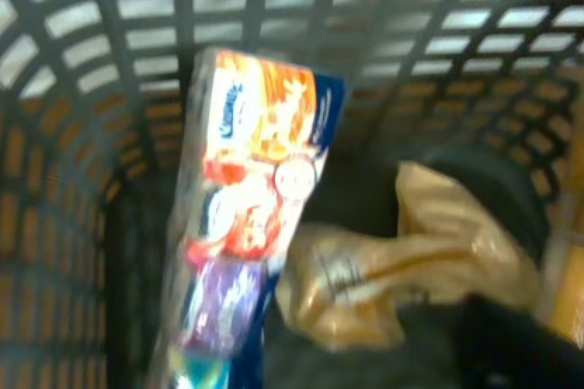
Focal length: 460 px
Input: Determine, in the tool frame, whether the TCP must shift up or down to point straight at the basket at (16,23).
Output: up
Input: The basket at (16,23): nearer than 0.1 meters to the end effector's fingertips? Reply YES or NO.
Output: NO
